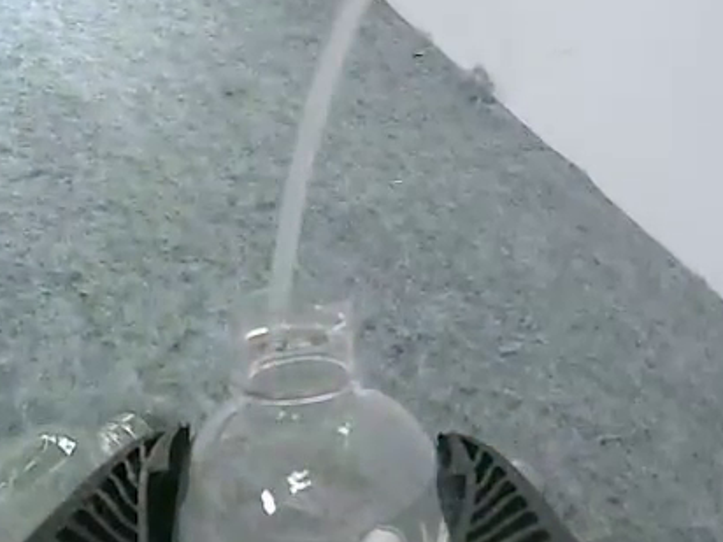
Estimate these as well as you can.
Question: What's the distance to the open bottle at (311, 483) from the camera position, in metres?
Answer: 0.129 metres

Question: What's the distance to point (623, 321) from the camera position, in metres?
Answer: 0.413 metres

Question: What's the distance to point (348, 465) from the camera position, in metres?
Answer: 0.131 metres

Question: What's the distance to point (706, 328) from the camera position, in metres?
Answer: 0.431 metres

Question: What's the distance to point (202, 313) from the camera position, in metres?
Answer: 0.318 metres

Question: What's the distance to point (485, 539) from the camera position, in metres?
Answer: 0.096 metres

